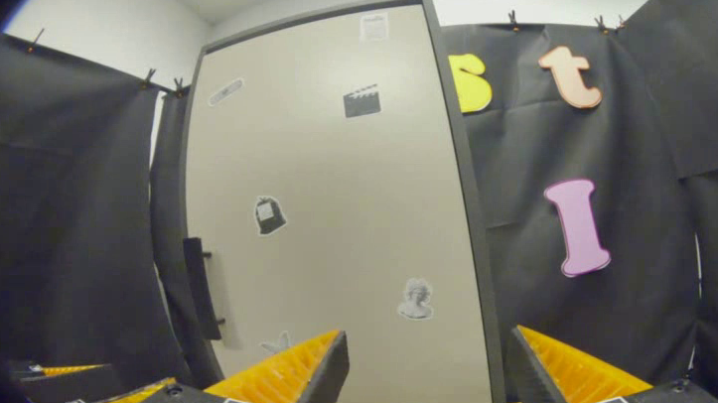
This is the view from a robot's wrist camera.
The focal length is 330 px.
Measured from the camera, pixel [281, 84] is 38.8 centimetres away.
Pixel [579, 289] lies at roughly 67.9 centimetres from the camera.
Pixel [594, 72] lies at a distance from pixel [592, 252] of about 63.2 centimetres.
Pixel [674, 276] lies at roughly 56.7 centimetres from the camera.
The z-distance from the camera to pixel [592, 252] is 67.6 centimetres.
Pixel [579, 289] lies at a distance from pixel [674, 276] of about 34.6 centimetres.
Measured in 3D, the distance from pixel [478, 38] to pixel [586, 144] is 49.7 centimetres.
